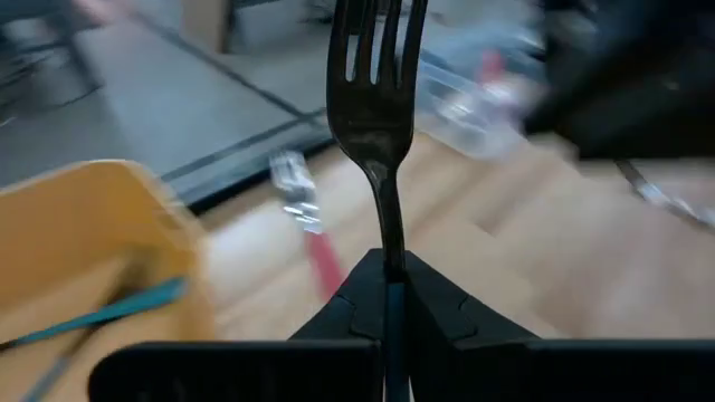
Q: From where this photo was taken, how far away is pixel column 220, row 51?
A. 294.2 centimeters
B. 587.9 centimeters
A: A
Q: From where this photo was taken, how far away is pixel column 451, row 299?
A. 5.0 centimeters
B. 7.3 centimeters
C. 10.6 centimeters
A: B
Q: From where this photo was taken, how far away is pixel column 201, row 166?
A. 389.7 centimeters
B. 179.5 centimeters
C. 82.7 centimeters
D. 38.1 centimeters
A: B
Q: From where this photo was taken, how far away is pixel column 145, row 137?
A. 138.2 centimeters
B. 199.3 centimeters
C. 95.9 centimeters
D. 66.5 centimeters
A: B
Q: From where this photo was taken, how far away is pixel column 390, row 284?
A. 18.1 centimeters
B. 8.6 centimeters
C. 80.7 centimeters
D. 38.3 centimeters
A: B
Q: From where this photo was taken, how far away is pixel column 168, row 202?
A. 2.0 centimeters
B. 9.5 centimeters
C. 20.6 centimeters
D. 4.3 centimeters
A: C
